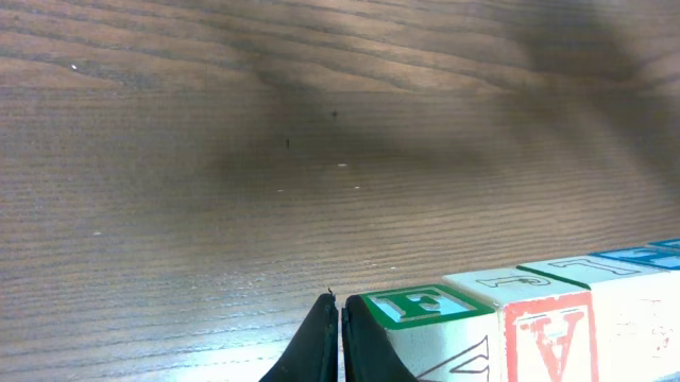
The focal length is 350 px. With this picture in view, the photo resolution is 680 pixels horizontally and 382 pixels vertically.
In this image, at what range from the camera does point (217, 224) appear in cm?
20.0

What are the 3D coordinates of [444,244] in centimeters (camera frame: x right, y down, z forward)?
(7.1, 3.6, 23.9)

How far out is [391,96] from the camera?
24.5 centimetres

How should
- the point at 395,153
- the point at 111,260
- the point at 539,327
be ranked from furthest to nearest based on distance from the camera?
the point at 395,153 → the point at 111,260 → the point at 539,327

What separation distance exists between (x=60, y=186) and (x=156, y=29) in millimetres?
105

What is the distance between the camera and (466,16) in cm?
27.6

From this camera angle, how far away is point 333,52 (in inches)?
9.32

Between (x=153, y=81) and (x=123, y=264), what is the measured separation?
0.347 feet

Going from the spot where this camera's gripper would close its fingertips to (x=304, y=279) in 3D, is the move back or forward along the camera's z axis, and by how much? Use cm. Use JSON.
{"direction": "forward", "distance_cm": 11.4}

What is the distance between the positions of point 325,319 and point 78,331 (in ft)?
0.552

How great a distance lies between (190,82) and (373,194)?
0.436ft

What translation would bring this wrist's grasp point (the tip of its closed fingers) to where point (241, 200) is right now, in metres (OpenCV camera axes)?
(-0.059, -0.029, 0.110)

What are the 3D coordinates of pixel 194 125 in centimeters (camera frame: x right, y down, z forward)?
(-8.8, -3.9, 20.4)

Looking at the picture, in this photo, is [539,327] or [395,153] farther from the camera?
[395,153]

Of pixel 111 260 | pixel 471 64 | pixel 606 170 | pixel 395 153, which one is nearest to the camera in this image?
pixel 111 260

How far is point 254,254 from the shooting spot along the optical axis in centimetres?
20.3

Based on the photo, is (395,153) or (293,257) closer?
(293,257)

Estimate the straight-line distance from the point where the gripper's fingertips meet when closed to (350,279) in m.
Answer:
0.123

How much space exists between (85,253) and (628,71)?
0.454 m

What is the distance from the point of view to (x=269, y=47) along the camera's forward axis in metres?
0.224

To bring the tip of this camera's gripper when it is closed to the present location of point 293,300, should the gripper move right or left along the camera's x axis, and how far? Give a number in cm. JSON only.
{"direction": "left", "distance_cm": 2.8}

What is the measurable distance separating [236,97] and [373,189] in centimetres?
10.5

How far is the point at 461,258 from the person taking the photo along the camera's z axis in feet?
0.792

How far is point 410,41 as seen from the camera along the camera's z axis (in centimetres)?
25.6

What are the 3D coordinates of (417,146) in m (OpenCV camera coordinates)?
(0.053, -0.032, 0.245)

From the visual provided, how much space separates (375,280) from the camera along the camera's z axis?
0.221 meters
